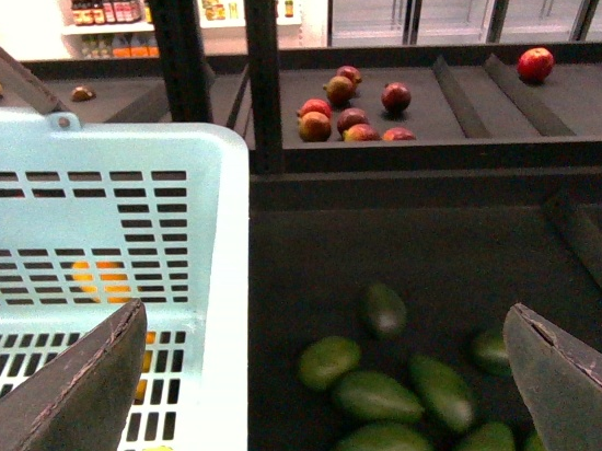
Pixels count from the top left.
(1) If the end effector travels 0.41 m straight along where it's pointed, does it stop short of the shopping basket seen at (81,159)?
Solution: no
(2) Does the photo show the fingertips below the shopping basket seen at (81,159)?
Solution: Yes.
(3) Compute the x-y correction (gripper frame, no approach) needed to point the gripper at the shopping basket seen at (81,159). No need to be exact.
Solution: You'd move 6 in left and 2 in down.
